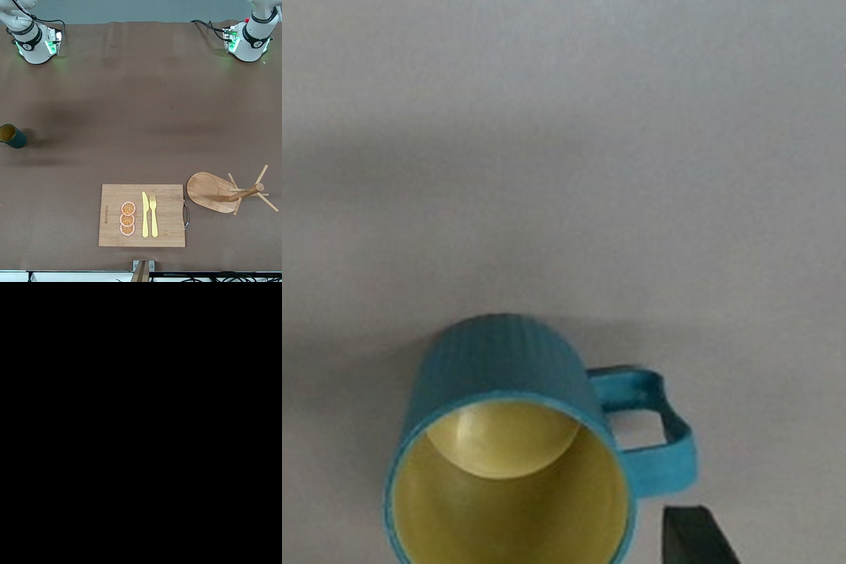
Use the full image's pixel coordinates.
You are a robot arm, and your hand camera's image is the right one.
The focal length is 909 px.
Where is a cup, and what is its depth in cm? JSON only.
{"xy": [510, 492], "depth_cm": 37.4}
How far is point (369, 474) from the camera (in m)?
0.395
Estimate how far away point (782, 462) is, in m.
0.386
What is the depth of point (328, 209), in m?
0.375
